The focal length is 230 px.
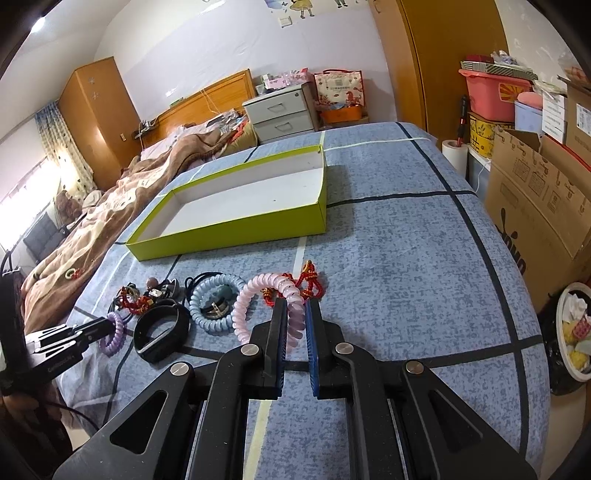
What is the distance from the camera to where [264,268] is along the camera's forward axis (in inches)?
7.64

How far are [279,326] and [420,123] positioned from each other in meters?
1.162

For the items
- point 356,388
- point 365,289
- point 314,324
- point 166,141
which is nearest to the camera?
point 356,388

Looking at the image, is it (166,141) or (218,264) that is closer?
(218,264)

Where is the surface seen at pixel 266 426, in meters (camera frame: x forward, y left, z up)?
(0.099, 0.016, -0.101)

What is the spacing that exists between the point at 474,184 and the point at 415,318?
1.078m

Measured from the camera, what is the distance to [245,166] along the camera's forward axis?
0.321m

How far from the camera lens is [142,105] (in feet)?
5.564

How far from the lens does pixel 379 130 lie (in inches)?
13.96

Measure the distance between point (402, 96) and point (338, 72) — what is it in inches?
20.99

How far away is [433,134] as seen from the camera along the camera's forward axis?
0.826 metres

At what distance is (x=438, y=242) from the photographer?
0.154m

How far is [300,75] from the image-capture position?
4.156ft

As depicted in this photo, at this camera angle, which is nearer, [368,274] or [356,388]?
[356,388]

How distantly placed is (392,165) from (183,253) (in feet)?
0.913

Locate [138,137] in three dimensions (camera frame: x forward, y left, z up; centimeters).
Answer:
(181.0, 167.7, 119.6)

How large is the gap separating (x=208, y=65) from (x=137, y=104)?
3.440 feet

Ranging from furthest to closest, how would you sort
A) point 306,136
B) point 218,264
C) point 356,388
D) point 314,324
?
point 306,136 > point 218,264 > point 314,324 > point 356,388

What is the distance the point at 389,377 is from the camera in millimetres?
62

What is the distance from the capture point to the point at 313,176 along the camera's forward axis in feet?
0.942

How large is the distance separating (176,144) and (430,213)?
1.236 meters

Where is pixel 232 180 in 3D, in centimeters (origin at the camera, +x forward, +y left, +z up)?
(33.5, 9.5, 10.5)

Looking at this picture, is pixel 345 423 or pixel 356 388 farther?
pixel 345 423
